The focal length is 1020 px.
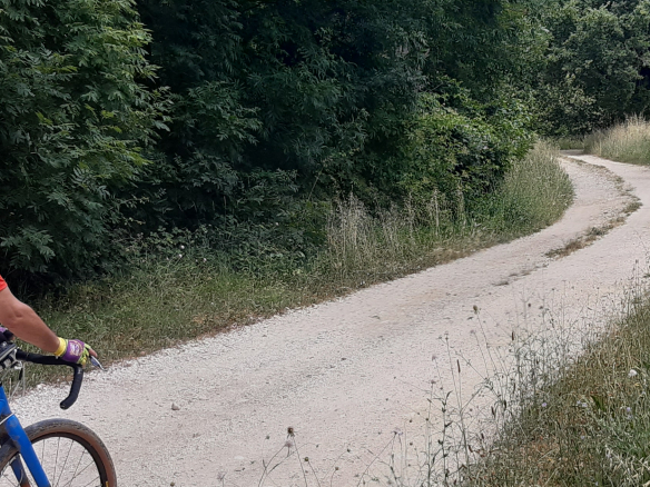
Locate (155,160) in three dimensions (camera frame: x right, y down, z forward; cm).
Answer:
(-214, -104, 1316)

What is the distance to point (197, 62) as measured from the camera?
14.0 m

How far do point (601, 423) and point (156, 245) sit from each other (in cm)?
812

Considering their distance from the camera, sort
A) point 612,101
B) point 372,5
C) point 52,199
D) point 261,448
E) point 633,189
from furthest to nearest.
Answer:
point 612,101
point 633,189
point 372,5
point 52,199
point 261,448

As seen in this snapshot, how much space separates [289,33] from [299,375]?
27.1 ft

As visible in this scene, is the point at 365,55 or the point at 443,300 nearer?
the point at 443,300

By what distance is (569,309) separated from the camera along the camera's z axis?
9847 millimetres

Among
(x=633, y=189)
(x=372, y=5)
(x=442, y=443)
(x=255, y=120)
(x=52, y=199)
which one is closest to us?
(x=442, y=443)

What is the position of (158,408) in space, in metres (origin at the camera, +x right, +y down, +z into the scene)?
(-1.19, 1.20, 7.35)

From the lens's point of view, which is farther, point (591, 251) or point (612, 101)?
point (612, 101)

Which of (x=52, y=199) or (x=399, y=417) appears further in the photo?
(x=52, y=199)

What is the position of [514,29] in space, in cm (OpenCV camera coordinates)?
(382, -427, 2069)

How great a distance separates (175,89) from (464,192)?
7.20 meters

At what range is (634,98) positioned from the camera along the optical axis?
44.8 m

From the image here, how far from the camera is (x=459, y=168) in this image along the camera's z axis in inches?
791

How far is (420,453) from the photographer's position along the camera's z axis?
6.03 metres

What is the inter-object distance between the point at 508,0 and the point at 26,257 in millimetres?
12711

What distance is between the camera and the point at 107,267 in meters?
11.5

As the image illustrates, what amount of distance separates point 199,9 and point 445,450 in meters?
9.90

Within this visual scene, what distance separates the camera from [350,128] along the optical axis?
53.4 feet

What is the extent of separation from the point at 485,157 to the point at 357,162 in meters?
4.28

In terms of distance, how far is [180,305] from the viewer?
1069 centimetres

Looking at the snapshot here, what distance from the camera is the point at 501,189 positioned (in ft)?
67.3
